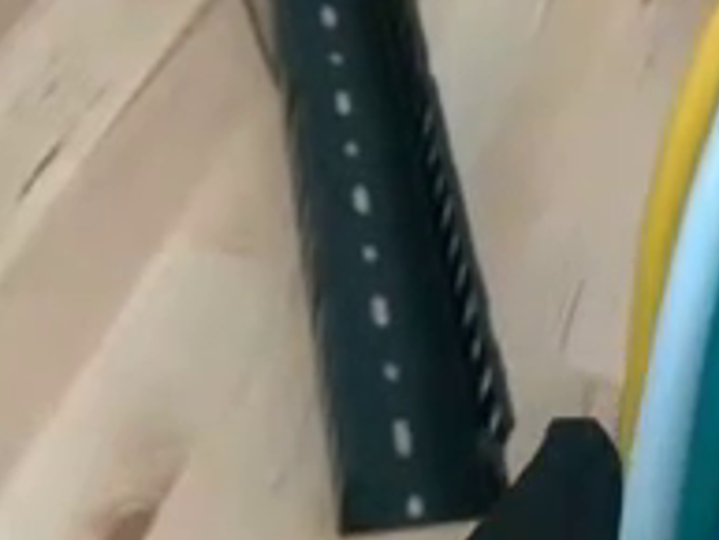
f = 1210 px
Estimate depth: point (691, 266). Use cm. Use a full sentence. Looking through the camera, point (691, 266) is about 7.5 centimetres away.
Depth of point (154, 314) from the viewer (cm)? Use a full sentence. The camera is separated from point (154, 314) by 41.6 centimetres.
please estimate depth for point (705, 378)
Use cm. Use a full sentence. Along the camera's viewing axis, point (705, 378) is 7.4 centimetres out.
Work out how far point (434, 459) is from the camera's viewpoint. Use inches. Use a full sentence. From the lens, point (434, 459) is about 15.2 inches away.
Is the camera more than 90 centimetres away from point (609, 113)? No.
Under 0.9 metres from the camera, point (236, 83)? Yes.
